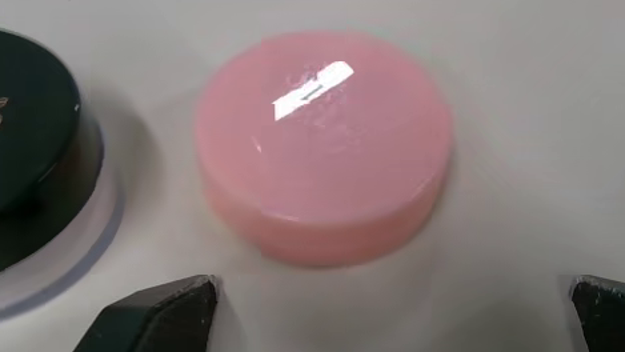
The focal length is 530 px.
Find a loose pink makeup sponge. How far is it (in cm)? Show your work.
Pixel: (323, 146)
Endpoints: (197, 149), (449, 149)
Apparent size = 449 - 197 = 252 px
True size ≈ 4.9 cm
Depth = focal length × true size / apparent size = 530 × 4.9 / 252 = 10.3 cm
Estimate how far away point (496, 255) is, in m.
0.11
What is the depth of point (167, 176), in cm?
11.8
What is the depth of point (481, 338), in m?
0.10
